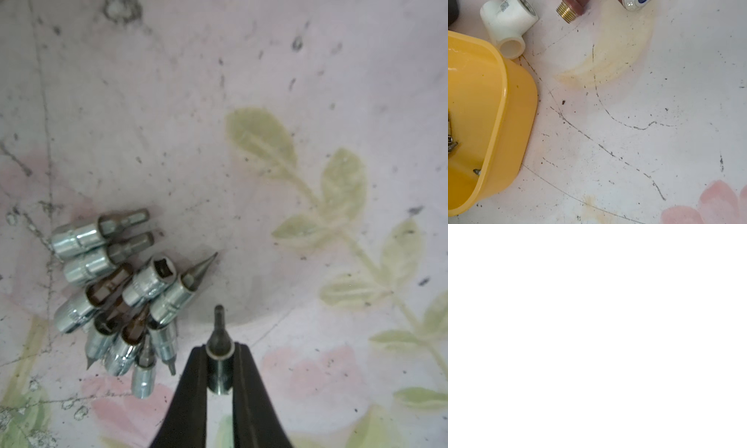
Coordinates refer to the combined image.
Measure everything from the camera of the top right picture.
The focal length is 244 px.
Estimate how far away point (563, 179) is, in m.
0.26
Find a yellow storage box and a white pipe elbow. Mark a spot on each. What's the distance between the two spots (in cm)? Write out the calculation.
Yellow storage box: pixel (518, 124), depth ≈ 24.7 cm
White pipe elbow: pixel (508, 19), depth ≈ 26.9 cm
Offset across the image ≈ 10.9 cm
Depth offset = 26.9 − 24.7 = 2.2 cm
Straight-line distance = √(offset across the image² + depth offset²) = √(10.9² + 2.2²) = 11.1 cm
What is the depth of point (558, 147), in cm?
26.8
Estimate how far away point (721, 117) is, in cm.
21.2
